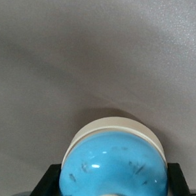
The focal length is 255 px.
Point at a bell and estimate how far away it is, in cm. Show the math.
Pixel: (114, 184)
Endpoints: (60, 177), (167, 177)
Size in the image = 167 - 60 = 107 px
True size ≈ 5.5 cm
Depth = focal length × true size / size in the image = 255 × 5.5 / 107 = 13.1 cm
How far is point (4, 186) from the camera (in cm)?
17.1
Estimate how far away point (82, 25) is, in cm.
15.2
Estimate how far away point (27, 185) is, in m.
0.172
